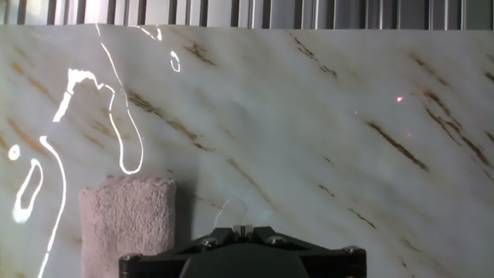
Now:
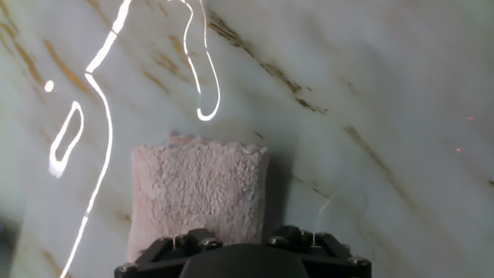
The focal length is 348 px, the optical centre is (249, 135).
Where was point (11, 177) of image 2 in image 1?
out of view
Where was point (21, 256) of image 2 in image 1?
out of view
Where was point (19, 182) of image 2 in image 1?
out of view
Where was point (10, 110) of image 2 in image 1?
out of view
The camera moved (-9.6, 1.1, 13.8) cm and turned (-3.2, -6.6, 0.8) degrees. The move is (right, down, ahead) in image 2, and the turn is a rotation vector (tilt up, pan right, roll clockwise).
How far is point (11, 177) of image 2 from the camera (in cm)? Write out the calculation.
Match in image 1: out of view, so can't triangulate
Depth ≈ 32.7 cm
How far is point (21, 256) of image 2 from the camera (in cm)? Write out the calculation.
Match in image 1: out of view, so can't triangulate
Depth ≈ 32.3 cm
